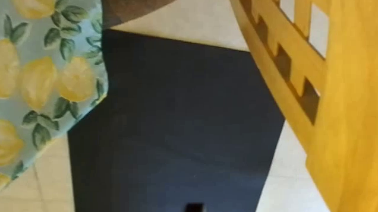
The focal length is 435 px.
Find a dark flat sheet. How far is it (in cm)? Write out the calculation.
Pixel: (176, 145)
Edges: (69, 143), (267, 175)
Size in the image = √((267 − 69)² + (175 − 143)²) = 201 px
True size ≈ 69.8 cm
Depth = focal length × true size / size in the image = 435 × 69.8 / 201 = 151.1 cm
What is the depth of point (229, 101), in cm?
137.1
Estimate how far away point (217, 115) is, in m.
1.41
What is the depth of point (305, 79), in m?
0.35
